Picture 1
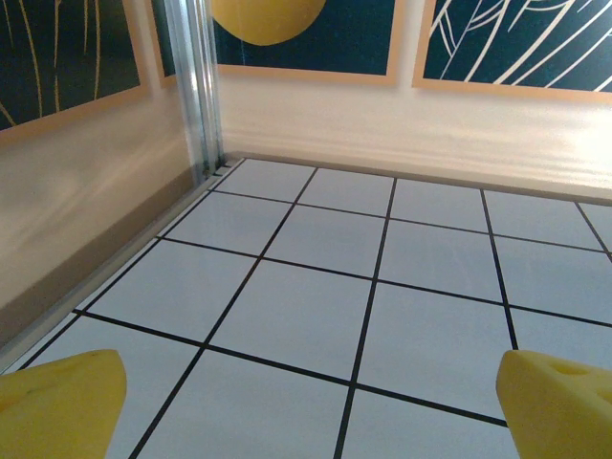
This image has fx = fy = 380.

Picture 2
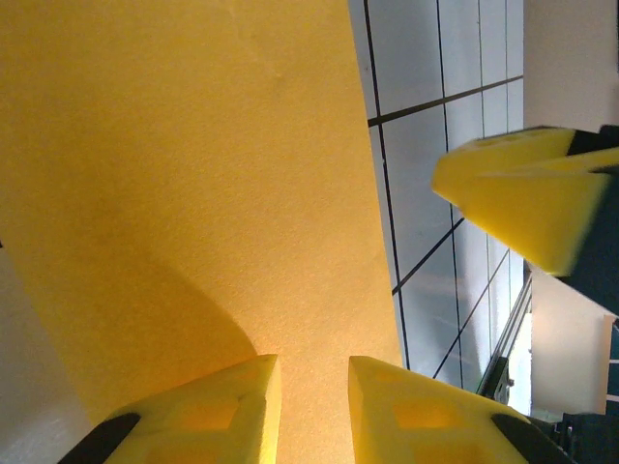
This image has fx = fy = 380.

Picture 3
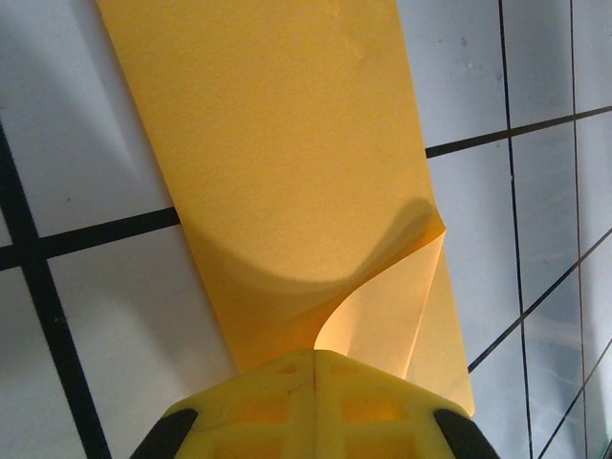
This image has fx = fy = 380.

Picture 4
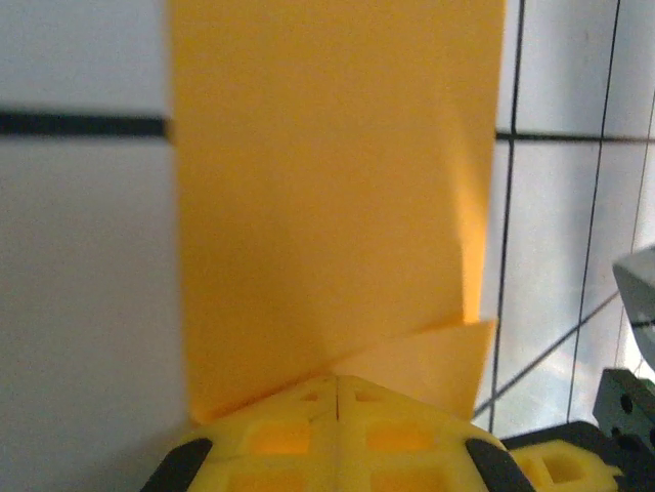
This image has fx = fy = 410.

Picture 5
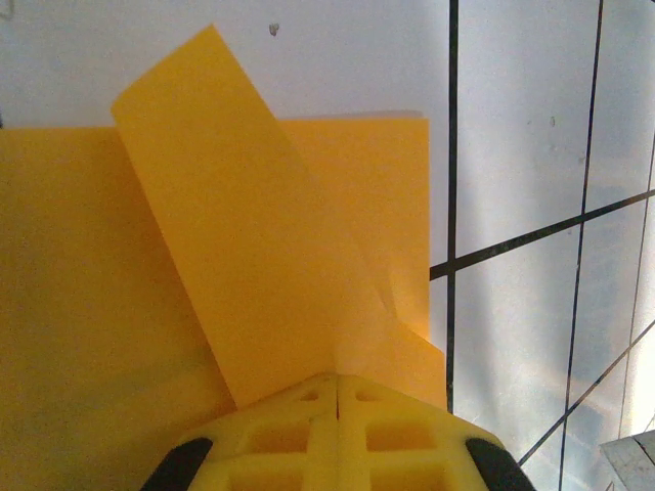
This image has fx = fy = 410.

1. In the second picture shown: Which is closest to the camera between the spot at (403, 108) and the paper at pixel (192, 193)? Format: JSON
{"estimate": "paper at pixel (192, 193)"}
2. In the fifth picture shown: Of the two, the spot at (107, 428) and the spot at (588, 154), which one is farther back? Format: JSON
{"estimate": "spot at (588, 154)"}
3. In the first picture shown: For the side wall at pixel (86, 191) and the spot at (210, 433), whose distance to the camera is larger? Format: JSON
{"estimate": "side wall at pixel (86, 191)"}
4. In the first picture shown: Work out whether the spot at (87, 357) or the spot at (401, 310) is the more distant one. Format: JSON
{"estimate": "spot at (401, 310)"}
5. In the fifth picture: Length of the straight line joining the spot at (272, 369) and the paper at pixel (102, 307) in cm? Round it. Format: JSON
{"estimate_cm": 3}
